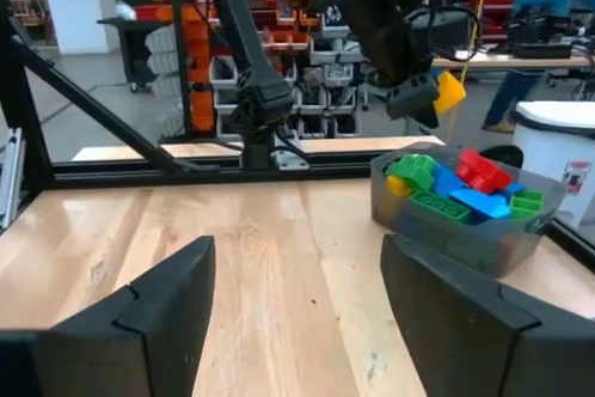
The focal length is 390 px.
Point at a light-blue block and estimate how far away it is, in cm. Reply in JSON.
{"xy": [490, 205], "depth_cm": 43.4}
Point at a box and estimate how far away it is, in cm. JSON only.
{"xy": [492, 245], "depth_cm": 41.8}
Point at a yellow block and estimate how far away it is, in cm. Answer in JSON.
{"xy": [451, 86], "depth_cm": 42.8}
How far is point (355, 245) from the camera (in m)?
0.485
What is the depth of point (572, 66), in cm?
205.4
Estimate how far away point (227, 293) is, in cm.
41.3
